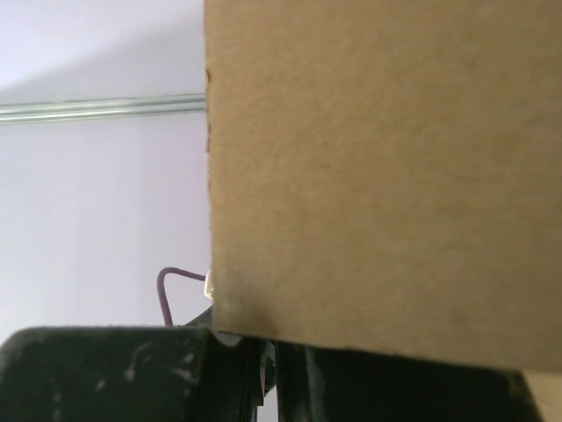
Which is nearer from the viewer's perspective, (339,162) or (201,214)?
(339,162)

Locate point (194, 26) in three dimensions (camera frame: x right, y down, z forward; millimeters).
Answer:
(-141, -305, 556)

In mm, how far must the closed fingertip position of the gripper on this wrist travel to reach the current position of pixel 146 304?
631

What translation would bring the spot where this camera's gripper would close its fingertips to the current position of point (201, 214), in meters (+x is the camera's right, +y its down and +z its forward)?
(-0.165, -0.020, 0.582)

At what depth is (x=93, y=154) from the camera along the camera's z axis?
0.744 meters

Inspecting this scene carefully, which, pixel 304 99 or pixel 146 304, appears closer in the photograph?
pixel 304 99

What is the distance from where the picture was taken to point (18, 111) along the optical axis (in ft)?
2.402

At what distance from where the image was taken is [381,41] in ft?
0.185

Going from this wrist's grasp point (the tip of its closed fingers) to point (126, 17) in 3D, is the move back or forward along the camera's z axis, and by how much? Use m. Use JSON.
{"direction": "forward", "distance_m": 0.376}

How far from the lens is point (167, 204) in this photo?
0.732m

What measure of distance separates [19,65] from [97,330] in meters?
0.782

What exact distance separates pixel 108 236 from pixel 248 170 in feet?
2.437

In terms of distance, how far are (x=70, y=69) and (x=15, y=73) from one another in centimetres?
10.3

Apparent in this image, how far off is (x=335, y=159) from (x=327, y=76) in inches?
0.57

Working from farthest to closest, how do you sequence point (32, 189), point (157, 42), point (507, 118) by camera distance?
point (32, 189) > point (157, 42) > point (507, 118)

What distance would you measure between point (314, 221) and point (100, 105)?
0.822m

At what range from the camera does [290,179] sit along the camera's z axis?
0.063 m

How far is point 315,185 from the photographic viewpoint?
62 millimetres

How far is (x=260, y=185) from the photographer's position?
65mm

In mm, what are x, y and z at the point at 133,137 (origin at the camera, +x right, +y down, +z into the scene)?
(-324, -168, 754)

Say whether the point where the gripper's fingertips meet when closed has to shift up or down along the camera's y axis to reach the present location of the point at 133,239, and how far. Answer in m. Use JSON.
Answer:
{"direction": "down", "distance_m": 0.033}

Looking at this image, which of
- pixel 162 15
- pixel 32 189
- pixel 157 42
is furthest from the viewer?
pixel 32 189

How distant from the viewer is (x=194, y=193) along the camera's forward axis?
0.738 meters

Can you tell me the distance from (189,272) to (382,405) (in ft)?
2.351

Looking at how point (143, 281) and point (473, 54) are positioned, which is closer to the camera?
point (473, 54)

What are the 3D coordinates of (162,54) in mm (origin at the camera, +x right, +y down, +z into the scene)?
(-213, -288, 615)

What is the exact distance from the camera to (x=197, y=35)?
1.893 feet
